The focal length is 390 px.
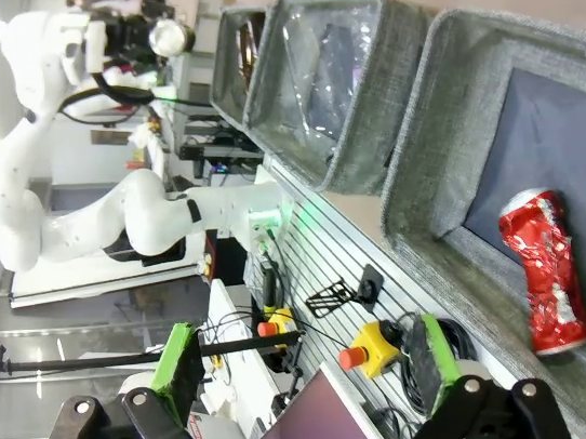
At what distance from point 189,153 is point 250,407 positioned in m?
1.744

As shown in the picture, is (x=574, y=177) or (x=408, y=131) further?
(x=408, y=131)

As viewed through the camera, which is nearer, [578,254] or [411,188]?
[578,254]

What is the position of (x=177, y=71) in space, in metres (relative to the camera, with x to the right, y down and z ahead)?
(-0.678, -0.870, 2.142)

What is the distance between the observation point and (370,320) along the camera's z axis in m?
0.725

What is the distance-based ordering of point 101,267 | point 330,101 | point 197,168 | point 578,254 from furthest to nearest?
point 101,267 > point 197,168 > point 330,101 > point 578,254

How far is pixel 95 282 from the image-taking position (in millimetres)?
3369

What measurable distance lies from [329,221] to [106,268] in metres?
3.296

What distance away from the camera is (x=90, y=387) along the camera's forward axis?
2.547 m

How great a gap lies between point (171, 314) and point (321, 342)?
10.151 ft

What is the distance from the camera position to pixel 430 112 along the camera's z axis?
32.6 cm

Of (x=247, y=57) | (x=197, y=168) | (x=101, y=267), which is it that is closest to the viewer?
(x=247, y=57)

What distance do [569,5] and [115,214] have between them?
928 mm

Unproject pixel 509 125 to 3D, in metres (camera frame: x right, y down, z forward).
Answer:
(0.193, -0.084, 0.307)

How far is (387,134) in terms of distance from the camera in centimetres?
37.9

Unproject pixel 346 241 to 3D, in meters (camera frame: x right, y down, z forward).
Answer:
(0.108, 0.045, 0.789)

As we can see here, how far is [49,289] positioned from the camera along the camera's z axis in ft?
10.283

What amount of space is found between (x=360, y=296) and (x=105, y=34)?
2.093ft

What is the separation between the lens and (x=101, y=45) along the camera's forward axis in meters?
0.490

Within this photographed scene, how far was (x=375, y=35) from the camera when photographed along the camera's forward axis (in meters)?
0.328

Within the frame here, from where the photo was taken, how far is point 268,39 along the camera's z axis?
0.565 m

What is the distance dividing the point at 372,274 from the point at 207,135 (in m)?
2.045

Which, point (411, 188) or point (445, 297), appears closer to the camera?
point (445, 297)
